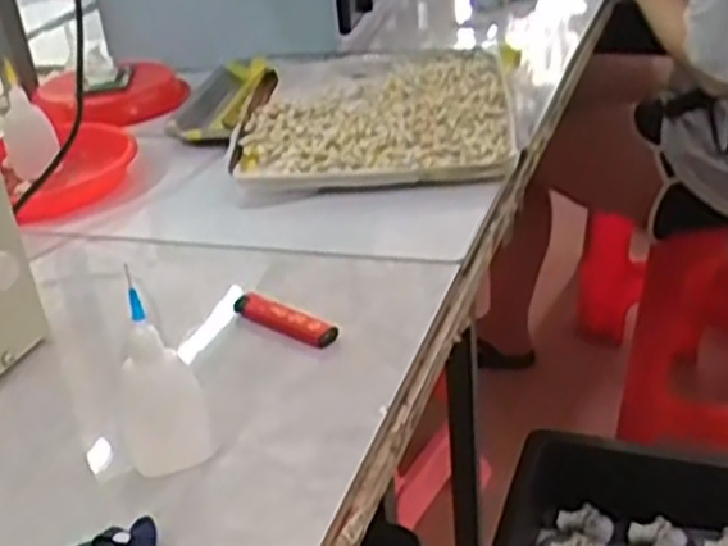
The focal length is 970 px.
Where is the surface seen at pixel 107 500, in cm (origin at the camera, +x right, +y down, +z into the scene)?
(-13.1, 11.6, 48.8)

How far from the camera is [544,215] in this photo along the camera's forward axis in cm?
167.6

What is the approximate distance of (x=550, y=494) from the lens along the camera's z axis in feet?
2.973

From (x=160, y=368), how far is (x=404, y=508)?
0.946 metres

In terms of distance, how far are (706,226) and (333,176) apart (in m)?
0.775

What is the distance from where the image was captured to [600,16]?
52.76 inches

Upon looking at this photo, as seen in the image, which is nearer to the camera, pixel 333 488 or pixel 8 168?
pixel 333 488

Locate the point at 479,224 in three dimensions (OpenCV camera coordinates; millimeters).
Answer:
(87, -36, 726)

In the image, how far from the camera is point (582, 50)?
1273 millimetres

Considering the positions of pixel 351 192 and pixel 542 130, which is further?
pixel 542 130

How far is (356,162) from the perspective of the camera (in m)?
0.806

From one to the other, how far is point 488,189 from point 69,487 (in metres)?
0.397

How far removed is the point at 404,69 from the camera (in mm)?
967

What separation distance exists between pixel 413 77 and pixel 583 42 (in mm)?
420

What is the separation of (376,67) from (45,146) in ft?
1.092

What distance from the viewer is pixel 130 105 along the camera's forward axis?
41.48 inches

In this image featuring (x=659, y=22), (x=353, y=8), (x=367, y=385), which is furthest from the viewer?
(x=659, y=22)

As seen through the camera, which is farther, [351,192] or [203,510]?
[351,192]

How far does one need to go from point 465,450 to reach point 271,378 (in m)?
0.612

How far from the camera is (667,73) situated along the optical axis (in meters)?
1.356

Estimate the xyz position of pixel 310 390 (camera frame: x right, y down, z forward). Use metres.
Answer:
(-0.031, 0.069, 0.564)

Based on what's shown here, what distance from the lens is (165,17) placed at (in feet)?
3.600

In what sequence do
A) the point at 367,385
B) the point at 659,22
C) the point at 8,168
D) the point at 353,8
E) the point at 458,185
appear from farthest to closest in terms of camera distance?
the point at 659,22 → the point at 353,8 → the point at 8,168 → the point at 458,185 → the point at 367,385
